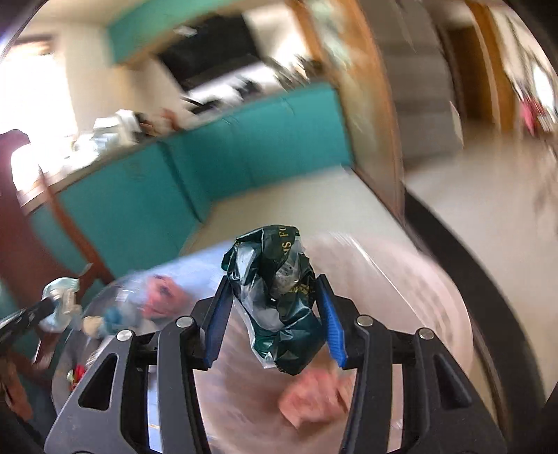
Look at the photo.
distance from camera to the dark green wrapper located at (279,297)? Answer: around 9.7 cm
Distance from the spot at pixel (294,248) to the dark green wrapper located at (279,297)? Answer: around 2.5 cm
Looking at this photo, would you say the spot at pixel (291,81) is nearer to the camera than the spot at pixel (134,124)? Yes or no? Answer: no
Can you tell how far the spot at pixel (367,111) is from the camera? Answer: around 94.7 cm
